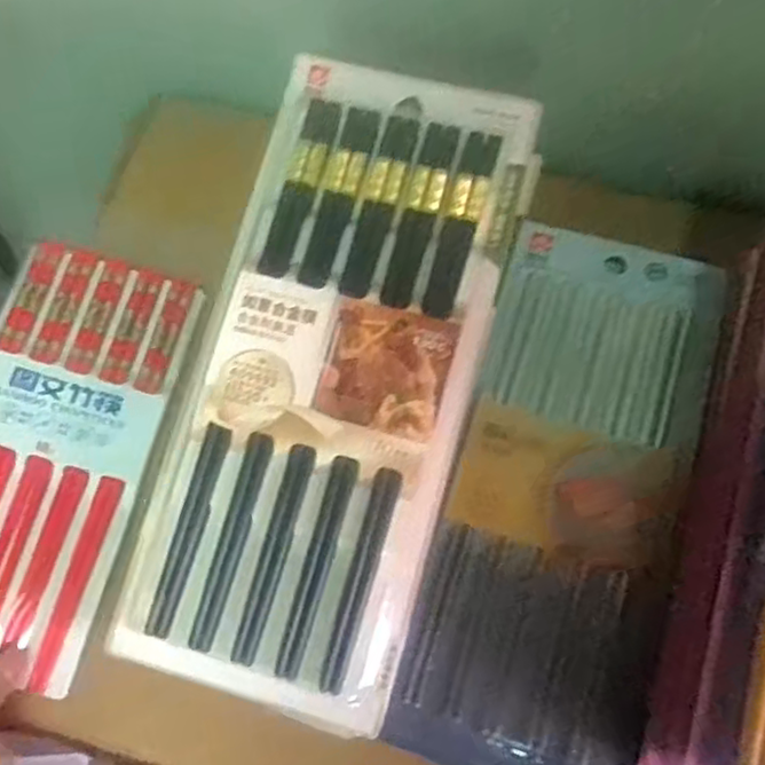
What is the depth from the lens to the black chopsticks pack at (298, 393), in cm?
32.7
